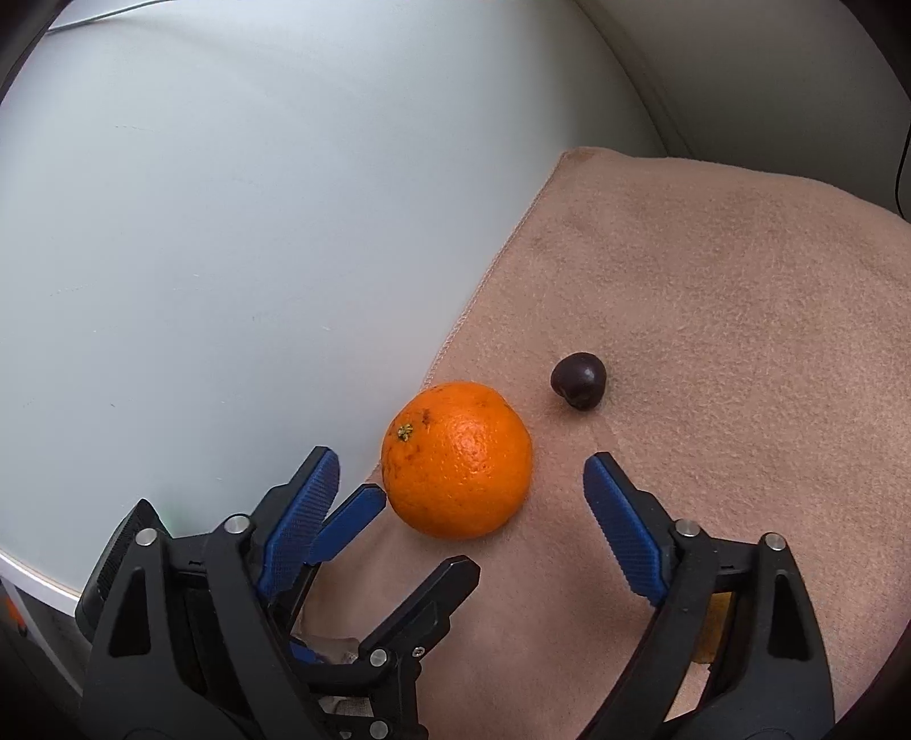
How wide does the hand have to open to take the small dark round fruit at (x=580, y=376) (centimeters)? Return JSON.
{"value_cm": 2.4}

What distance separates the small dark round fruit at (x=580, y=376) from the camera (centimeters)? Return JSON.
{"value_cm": 13.7}

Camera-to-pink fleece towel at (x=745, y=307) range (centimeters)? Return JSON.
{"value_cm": 10.5}

